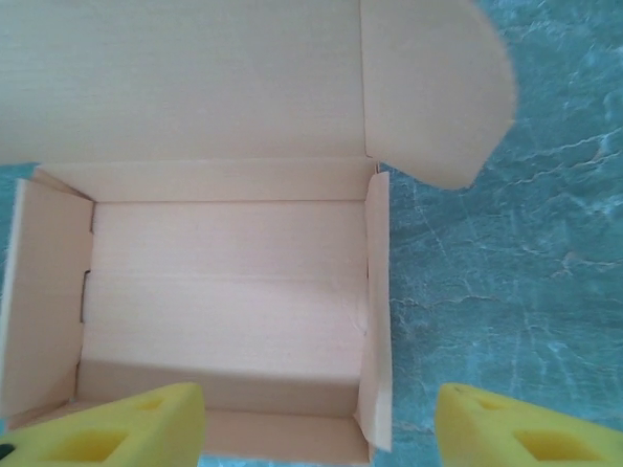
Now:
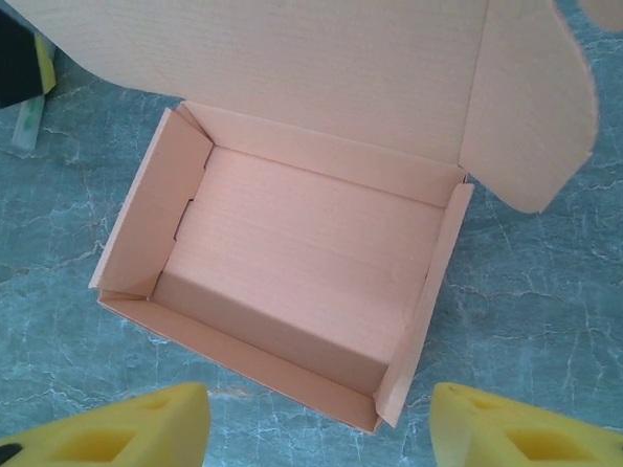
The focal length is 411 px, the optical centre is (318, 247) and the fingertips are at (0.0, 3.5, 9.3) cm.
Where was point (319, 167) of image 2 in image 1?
[221, 194]
